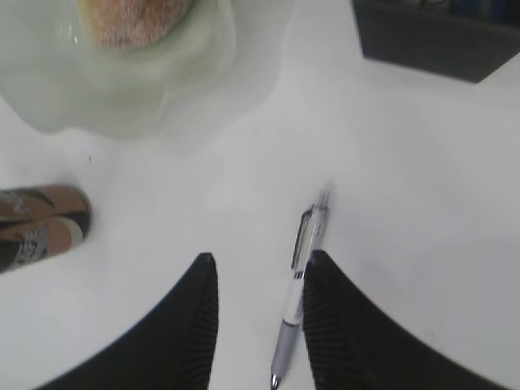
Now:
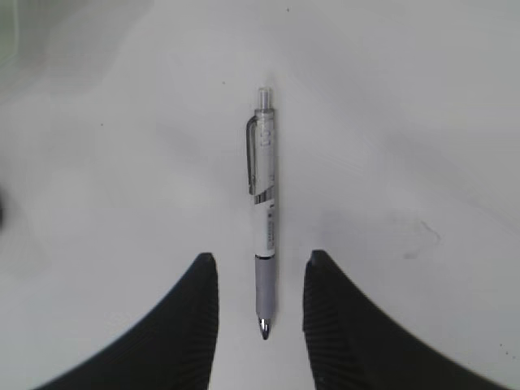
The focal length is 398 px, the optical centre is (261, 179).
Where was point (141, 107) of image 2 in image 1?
[224, 178]
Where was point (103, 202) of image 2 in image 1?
[171, 242]
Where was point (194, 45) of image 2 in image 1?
[278, 144]
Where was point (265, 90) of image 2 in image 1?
[324, 192]
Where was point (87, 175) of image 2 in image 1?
[166, 217]
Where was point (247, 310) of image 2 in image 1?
[262, 365]
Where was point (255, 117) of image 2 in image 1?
[311, 211]
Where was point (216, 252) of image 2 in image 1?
[250, 308]
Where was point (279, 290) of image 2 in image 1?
[294, 355]
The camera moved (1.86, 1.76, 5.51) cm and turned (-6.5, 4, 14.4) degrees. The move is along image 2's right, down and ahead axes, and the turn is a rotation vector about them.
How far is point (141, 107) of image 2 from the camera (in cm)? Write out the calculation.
Same point in image 1: (224, 178)
Lens distortion: small
Without the rotation = (224, 178) rotated by (6.5, -4, -14.4) degrees = (191, 146)
Disparity in x = 191 − 141 = 50 px
Pixels from centre = 191 − 261 = -70 px
Depth = (focal length × move right − pixels from centre × move ahead) / disparity = (398 × 1.86 − (-70) × 5.51) / 50 = (740.28 − (-385.7)) / 50 = 1125.98 / 50 = 22.5 cm
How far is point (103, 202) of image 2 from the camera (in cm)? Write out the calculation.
Same point in image 1: (171, 242)
Lens distortion: small
Without the rotation = (171, 242) rotated by (6.5, -4, -14.4) degrees = (156, 221)
Disparity in x = 156 − 103 = 53 px
Pixels from centre = 156 − 261 = -105 px
Depth = (focal length × move right − pixels from centre × move ahead) / disparity = (398 × 1.86 − (-105) × 5.51) / 53 = (740.28 − (-578.55)) / 53 = 1318.83 / 53 = 24.9 cm
